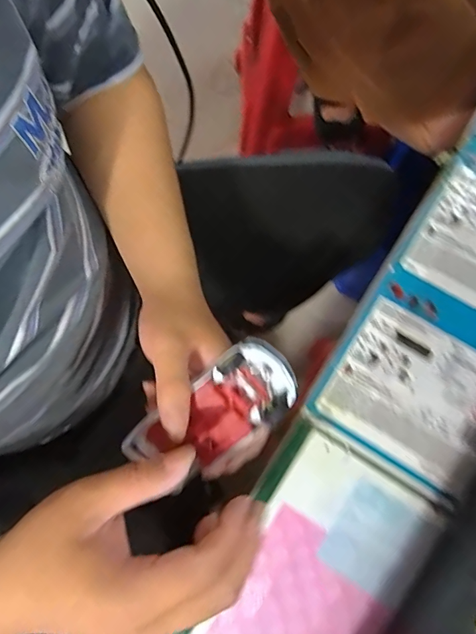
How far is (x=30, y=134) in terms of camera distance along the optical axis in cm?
24.7

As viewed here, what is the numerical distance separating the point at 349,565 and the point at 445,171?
34.0cm

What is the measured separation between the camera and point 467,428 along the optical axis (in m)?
0.341

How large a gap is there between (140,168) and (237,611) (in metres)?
0.354

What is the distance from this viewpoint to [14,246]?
0.896ft

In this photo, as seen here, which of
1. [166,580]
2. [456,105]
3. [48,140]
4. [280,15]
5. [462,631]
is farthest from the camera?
[280,15]

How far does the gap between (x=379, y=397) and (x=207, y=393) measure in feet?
0.496

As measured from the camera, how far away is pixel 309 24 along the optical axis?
68.6 cm

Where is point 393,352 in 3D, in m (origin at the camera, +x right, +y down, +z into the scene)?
(0.127, 0.029, 0.354)

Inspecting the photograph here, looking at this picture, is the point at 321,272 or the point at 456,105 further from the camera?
the point at 456,105

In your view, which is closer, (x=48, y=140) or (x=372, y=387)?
(x=48, y=140)

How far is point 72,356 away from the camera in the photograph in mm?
345

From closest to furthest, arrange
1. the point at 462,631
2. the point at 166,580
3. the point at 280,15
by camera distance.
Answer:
1. the point at 166,580
2. the point at 462,631
3. the point at 280,15

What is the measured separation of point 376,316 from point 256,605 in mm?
243

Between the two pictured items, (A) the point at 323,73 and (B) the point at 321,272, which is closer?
(B) the point at 321,272

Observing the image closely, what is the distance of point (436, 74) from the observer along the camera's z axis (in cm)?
62.3

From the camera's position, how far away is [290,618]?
312mm

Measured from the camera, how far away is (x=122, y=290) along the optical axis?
381 millimetres

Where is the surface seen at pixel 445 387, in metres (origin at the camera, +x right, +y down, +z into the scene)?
(0.166, 0.057, 0.348)

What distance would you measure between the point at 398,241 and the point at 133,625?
0.337m

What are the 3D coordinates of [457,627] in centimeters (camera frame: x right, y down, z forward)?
(15.2, 21.7, 29.8)

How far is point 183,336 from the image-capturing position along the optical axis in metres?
0.281
